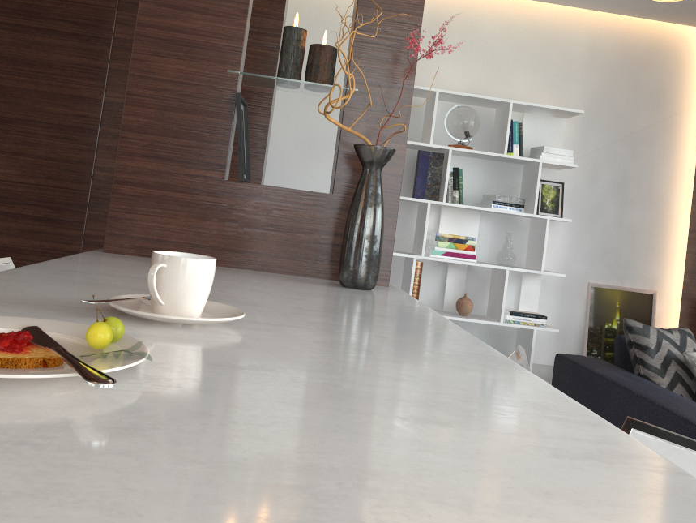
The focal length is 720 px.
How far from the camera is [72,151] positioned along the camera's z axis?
2955mm

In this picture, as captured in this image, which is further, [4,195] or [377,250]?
[377,250]

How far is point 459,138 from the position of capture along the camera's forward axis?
182 inches

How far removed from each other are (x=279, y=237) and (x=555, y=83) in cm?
366

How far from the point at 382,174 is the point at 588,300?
3.56 m

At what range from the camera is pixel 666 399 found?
7.26ft

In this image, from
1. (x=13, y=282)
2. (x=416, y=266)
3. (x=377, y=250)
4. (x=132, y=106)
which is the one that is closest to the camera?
(x=13, y=282)

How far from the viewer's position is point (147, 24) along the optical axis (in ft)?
5.76

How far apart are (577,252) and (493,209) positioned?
817 millimetres

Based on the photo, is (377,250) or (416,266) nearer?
(416,266)

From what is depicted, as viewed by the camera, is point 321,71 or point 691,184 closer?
point 321,71

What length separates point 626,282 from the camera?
5.05 metres

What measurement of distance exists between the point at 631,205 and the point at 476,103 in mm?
1334

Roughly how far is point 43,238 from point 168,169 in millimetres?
1441

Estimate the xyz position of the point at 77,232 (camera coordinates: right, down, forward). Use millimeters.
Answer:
(-1128, -123, 2983)

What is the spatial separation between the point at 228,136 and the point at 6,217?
5.27ft

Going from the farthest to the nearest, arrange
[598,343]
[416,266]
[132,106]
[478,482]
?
[598,343] > [416,266] > [132,106] > [478,482]

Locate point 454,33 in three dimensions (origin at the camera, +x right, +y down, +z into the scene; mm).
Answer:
(738, -1565, 4799)

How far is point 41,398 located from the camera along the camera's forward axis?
0.55m

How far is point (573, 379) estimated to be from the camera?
9.01 feet

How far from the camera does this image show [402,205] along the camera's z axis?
4850 millimetres

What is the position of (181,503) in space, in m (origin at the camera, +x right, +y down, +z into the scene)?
(-0.09, 0.13, 0.40)

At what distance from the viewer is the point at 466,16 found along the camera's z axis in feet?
15.7
